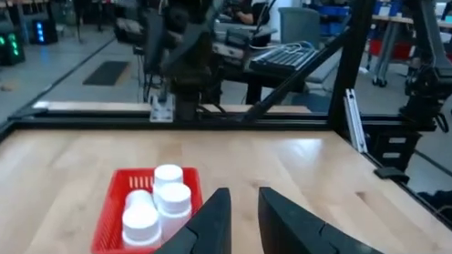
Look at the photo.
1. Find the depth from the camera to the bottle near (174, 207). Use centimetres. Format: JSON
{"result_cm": 32.2}
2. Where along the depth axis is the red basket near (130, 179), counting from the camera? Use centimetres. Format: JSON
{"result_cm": 40.3}
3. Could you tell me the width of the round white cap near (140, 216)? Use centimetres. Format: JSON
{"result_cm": 3.4}
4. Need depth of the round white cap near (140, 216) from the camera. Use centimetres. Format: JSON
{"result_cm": 30.3}
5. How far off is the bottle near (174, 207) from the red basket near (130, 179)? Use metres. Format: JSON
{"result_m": 0.110}
